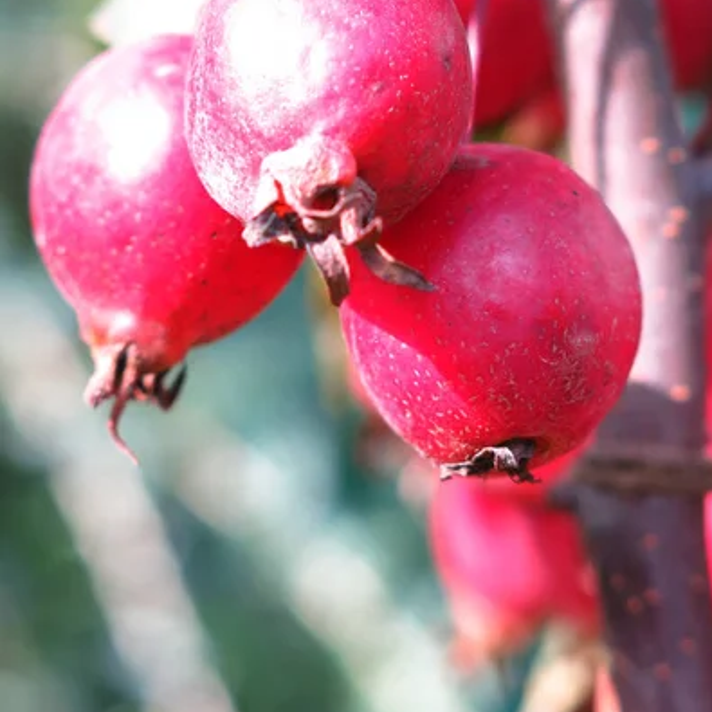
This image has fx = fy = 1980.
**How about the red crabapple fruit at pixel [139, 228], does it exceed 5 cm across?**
no

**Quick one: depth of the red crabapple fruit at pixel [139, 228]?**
The camera's distance to the red crabapple fruit at pixel [139, 228] comes out to 14.6 cm.

